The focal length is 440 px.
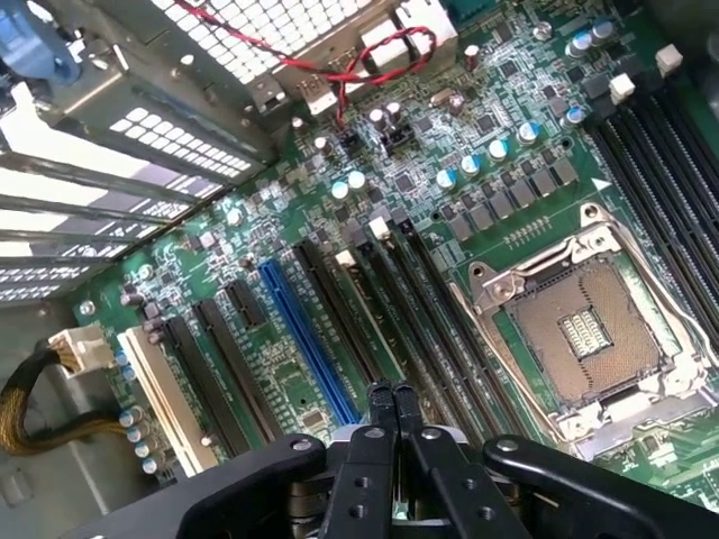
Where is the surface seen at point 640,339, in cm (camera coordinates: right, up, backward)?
(12.5, -2.9, -19.5)

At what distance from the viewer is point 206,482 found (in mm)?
85

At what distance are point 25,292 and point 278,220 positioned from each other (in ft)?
0.42

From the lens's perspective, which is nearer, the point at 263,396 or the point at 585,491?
the point at 585,491

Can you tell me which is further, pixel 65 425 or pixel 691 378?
pixel 65 425

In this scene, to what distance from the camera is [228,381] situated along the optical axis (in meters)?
0.23

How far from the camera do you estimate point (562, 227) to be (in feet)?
0.66

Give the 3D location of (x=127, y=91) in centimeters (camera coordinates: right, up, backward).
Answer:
(-6.4, 5.1, -12.2)

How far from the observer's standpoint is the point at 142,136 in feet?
0.47

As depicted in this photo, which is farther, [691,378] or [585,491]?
[691,378]

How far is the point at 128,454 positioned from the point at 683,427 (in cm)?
27.4

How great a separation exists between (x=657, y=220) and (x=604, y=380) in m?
0.07

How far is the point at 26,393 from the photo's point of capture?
0.18m

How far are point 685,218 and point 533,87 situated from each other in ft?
0.29

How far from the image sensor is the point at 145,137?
0.14m

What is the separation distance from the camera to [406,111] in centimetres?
21.1

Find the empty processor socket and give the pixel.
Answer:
[584,336]

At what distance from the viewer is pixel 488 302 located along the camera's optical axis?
0.20m
